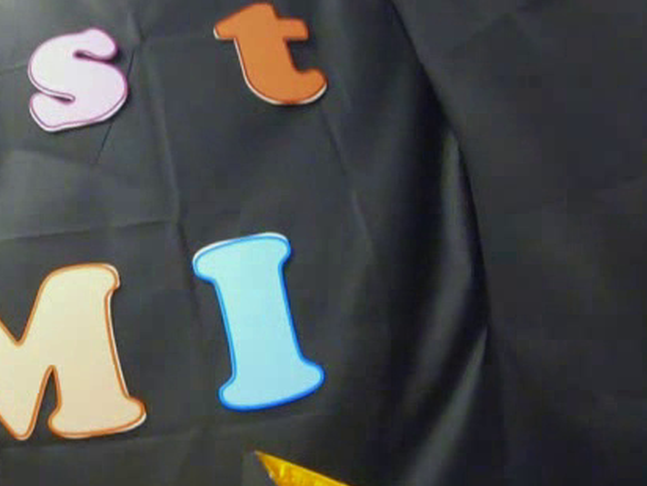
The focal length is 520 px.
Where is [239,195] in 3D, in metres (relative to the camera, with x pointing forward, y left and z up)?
(0.823, 0.138, 0.088)

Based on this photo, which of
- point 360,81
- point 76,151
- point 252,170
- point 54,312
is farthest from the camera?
point 360,81

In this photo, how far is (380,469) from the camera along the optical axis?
30.91 inches

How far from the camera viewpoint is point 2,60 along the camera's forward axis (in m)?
0.744

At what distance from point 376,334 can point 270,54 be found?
61.6cm

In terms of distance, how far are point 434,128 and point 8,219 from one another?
829mm

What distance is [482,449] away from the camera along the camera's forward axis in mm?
879

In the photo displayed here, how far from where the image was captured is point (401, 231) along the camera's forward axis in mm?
896

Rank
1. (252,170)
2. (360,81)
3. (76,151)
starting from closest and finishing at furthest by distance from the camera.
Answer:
(76,151) < (252,170) < (360,81)

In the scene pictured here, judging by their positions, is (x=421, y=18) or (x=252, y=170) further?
(x=421, y=18)

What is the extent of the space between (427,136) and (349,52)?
0.249 meters

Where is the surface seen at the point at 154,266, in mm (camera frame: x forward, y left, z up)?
(734, 256, -42)

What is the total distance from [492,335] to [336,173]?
0.464m

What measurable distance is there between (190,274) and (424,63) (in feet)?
2.387

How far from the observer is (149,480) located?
2.107ft

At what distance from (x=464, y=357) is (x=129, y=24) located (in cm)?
96.1

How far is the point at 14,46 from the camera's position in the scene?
2.498 feet

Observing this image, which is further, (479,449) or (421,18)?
(421,18)

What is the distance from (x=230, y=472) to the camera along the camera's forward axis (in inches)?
27.04

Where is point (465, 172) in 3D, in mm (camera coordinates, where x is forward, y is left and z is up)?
(995, -301, 154)

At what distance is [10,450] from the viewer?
0.574 meters

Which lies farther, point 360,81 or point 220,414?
point 360,81

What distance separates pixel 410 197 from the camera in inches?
36.34
